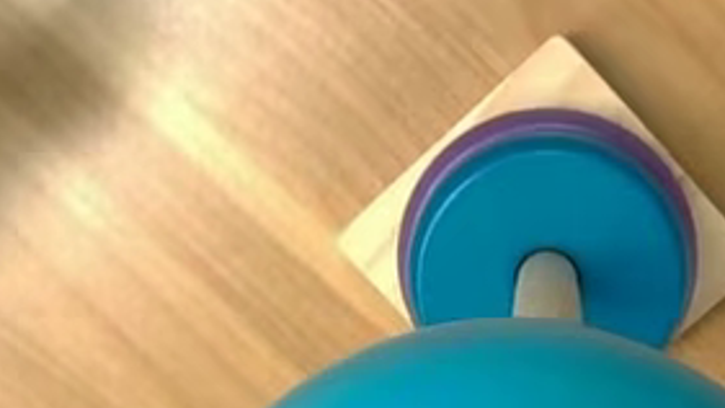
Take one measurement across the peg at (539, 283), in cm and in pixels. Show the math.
True size: about 1.4 cm
Opposite edges: (516, 282), (578, 287)
Apparent size = sqrt((578 - 516)^2 + (287 - 282)^2) = 62 px
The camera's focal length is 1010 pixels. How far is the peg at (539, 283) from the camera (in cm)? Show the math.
Depth = focal length * true size / apparent size = 1010 * 1.4 / 62 = 22.8 cm
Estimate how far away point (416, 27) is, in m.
0.28
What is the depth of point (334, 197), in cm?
29.2
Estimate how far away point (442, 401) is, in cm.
7.6
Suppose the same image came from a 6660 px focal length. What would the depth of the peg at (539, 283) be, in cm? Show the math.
Depth = focal length * true size / apparent size = 6660 * 1.4 / 62 = 150.4 cm
